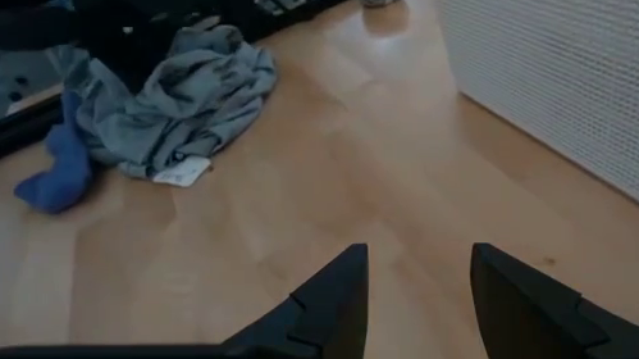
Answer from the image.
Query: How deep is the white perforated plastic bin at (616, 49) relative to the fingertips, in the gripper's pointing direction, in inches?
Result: 4.1
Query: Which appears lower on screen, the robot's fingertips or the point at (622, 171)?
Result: the robot's fingertips
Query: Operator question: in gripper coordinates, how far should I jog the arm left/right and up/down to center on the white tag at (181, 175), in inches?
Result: 7.4 to the left, 2.5 down
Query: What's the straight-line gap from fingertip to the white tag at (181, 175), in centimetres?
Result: 32.3
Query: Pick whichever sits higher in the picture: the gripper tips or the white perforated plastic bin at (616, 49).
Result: the white perforated plastic bin at (616, 49)
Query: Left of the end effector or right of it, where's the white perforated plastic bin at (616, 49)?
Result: right
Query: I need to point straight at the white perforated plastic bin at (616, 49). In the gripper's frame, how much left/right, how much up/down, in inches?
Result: 3.9 to the right, 1.9 up
